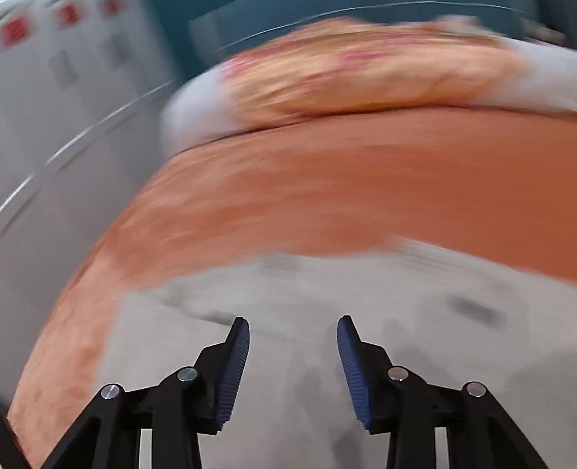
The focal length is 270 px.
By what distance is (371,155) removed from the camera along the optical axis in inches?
14.89

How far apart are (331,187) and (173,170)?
478 millimetres

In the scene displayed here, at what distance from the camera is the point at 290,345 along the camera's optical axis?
0.631 ft

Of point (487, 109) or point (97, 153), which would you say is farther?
point (97, 153)

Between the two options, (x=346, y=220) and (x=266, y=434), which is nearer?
(x=266, y=434)

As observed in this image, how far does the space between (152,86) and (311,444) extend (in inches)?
77.09

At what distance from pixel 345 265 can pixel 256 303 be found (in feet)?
0.283

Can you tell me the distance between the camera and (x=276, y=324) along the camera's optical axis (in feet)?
0.695

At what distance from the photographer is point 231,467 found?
0.128m

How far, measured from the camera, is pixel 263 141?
22.62 inches

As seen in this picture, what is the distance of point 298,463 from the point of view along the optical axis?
0.397ft

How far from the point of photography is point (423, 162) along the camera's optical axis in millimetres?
323

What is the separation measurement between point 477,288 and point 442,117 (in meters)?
0.393

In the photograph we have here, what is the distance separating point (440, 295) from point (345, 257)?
0.306 ft

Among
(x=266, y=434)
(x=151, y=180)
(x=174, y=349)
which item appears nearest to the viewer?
(x=266, y=434)

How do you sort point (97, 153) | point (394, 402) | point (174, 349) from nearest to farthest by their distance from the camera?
point (394, 402) → point (174, 349) → point (97, 153)

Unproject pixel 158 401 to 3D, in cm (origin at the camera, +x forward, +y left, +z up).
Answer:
(6.0, 3.7, -4.6)

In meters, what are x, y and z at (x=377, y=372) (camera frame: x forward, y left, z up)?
(0.077, -0.029, -0.045)

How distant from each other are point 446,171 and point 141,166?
5.046 feet

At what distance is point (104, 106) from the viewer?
109.0 cm

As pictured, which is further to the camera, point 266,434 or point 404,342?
point 404,342

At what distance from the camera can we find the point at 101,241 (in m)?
0.483

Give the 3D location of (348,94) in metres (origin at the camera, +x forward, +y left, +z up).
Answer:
(0.547, -0.134, 0.322)
